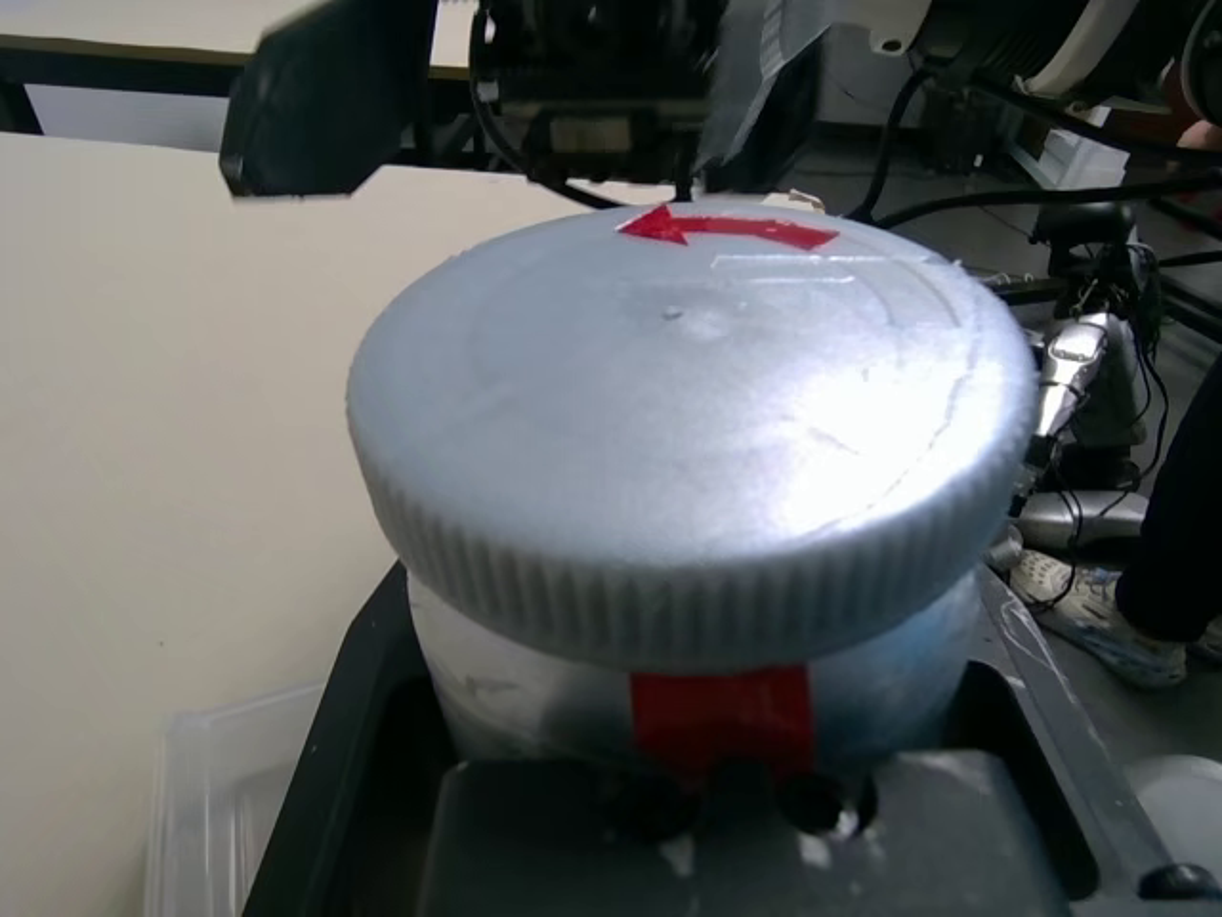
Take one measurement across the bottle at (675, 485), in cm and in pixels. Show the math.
Actual size ≈ 5.4 cm
Endpoints: (360, 459), (1003, 513)
Apparent size = sqrt((1003 - 360)^2 + (513 - 459)^2) = 645 px
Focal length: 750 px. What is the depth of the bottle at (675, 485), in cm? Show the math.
Distance from the camera = focal length * actual size / apparent size = 750 * 5.4 / 645 = 6.3 cm
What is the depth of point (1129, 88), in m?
0.230
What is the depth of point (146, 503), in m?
0.304
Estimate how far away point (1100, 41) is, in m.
0.221
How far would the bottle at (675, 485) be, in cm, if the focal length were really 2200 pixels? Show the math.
Distance from the camera = focal length * actual size / apparent size = 2200 * 5.4 / 645 = 18.4 cm
